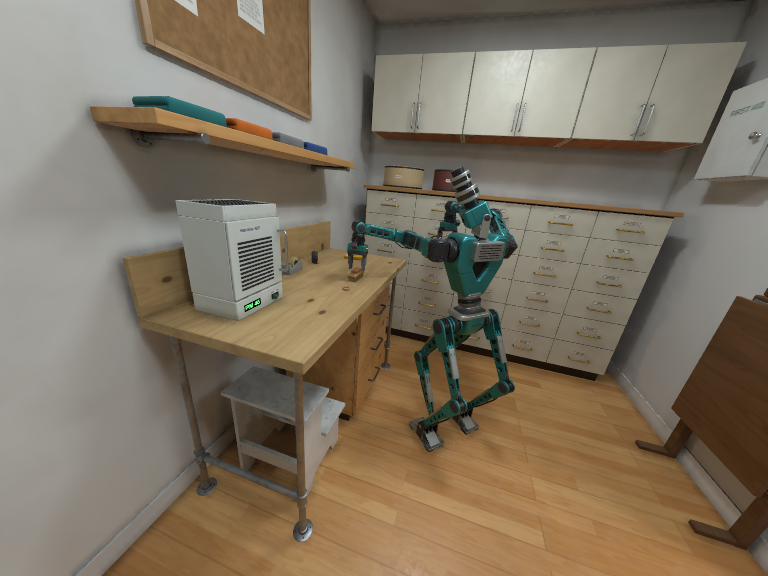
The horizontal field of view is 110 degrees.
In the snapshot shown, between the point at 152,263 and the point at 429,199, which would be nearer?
the point at 152,263

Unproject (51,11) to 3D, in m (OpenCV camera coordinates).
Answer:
(-0.771, -0.641, 0.623)

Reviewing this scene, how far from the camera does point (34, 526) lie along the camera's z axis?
2.477 ft

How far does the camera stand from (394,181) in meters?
2.198

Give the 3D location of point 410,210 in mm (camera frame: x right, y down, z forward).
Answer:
(214, -626, 2171)

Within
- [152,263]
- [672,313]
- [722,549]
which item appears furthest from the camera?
[672,313]

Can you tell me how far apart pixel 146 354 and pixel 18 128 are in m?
0.694

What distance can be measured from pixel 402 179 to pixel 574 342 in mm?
1881

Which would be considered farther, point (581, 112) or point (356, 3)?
point (356, 3)

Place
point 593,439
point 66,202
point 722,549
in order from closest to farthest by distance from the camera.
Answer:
point 66,202
point 722,549
point 593,439

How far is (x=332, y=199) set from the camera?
2.057m

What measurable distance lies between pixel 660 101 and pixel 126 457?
10.520 ft

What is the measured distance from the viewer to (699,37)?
1.746 m

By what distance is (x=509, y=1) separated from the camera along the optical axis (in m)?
1.832

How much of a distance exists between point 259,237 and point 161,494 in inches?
44.83

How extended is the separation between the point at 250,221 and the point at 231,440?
4.056ft

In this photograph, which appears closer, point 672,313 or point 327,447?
point 327,447

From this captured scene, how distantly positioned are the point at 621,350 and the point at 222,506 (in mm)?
2937

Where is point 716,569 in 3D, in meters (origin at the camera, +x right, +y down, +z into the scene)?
(1.361, 1.152, 1.101)

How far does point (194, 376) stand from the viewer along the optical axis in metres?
1.166

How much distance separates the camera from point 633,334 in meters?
2.151

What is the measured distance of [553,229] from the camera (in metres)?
1.921

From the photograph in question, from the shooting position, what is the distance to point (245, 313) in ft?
3.061
